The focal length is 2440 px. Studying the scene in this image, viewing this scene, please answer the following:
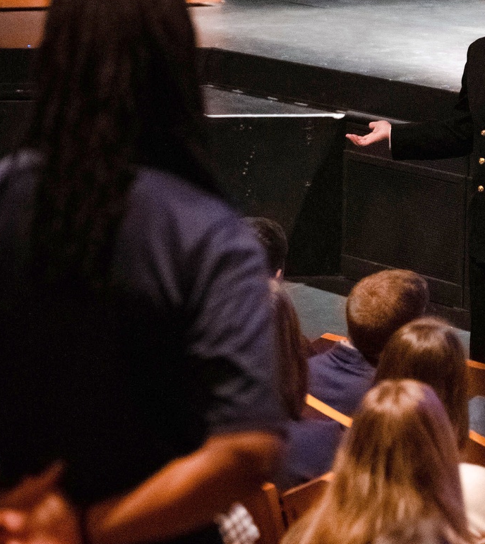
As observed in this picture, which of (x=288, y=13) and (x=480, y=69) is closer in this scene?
(x=480, y=69)

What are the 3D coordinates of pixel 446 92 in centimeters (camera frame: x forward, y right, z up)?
(972, 81, 72)

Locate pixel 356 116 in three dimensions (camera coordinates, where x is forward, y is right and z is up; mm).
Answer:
(10282, 480, 659)

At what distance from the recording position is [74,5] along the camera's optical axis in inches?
87.4

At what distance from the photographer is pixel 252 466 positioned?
2.12 meters

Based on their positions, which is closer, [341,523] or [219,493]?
[219,493]

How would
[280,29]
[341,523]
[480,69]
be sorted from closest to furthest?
[341,523] → [480,69] → [280,29]

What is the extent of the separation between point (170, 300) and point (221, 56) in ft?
32.6

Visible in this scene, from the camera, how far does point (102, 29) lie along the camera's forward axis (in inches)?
86.6

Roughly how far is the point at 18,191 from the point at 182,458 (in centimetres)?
29

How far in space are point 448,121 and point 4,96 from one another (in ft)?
12.2

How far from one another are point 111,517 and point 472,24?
1217 cm

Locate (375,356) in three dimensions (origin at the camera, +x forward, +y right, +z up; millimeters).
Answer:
(5762, 314, -200)

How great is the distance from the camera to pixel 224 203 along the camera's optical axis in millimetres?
2217

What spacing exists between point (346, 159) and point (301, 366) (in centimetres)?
517

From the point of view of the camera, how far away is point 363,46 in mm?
12334

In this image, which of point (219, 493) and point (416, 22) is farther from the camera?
point (416, 22)

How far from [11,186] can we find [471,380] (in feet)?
13.9

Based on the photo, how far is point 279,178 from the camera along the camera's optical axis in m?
10.4

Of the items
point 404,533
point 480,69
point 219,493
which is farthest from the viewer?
point 480,69

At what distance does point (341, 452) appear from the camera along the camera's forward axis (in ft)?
12.2

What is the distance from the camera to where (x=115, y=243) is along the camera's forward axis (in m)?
2.14

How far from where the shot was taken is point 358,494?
358 centimetres
